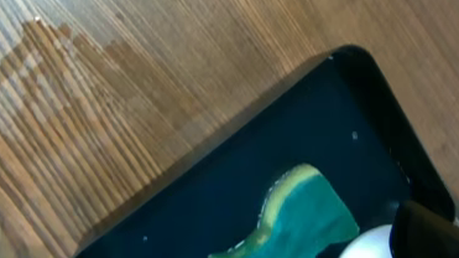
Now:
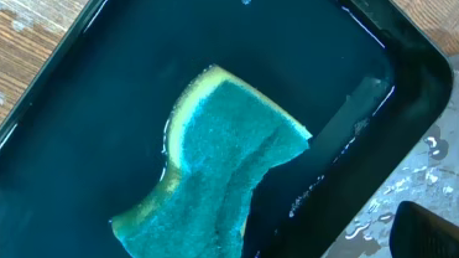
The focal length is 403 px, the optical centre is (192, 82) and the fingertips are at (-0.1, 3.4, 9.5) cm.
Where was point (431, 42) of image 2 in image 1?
[445, 185]
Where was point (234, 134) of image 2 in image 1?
[316, 211]
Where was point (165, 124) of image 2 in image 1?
[266, 193]
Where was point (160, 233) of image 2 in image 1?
out of view
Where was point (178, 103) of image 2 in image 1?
[281, 181]
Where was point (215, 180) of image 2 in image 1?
[296, 242]
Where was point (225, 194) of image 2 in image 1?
[296, 255]
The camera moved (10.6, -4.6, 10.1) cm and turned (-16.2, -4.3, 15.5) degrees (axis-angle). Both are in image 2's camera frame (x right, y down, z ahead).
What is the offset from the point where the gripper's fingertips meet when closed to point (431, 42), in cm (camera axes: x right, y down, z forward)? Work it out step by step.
In image 1: (445, 185)
Lens distortion: small
With the camera's turn undone = (445, 185) rotated by (16.2, 4.3, -15.5) degrees = (491, -6)
Parallax in x = 491 - 431 = 60 px
Pixels from centre = 491 - 192 = 299 px
Depth = (focal length × move right - pixels from centre × move ahead) / parallax = (403 × 10.6 - 299 × 10.1) / 60 = (4271.8 - 3019.9) / 60 = 1251.9 / 60 = 20.9 cm
Right of the camera ≈ 12.6 cm
Down from the camera ≈ -2.1 cm
Offset = (right, down, depth) - fingertips = (12.6, -2.1, 20.9) - (-0.1, 3.4, 9.5) = (12.7, -5.5, 11.4) cm
Would the fingertips close on that exact spot? no
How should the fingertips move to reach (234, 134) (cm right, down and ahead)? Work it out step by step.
In image 1: (316, 211)
Lens distortion: small
With the camera's turn undone = (316, 211) rotated by (16.2, 4.3, -15.5) degrees = (359, 55)
Parallax in x = 359 - 234 = 125 px
Pixels from centre = 359 - 192 = 167 px
Depth = (focal length × move right - pixels from centre × move ahead) / parallax = (403 × 10.6 - 167 × 10.1) / 125 = (4271.8 - 1686.7) / 125 = 2585.1 / 125 = 20.7 cm
Right of the camera = (x - centre x) × depth / focal length = (234 - 192) × 20.7 / 403 = 2.2 cm
Down from the camera = (y - centre y) × depth / focal length = (134 - 82) × 20.7 / 403 = 2.7 cm
Offset = (right, down, depth) - fingertips = (2.2, 2.7, 20.7) - (-0.1, 3.4, 9.5) = (2.3, -0.7, 11.2) cm
Would the fingertips close on that exact spot? no
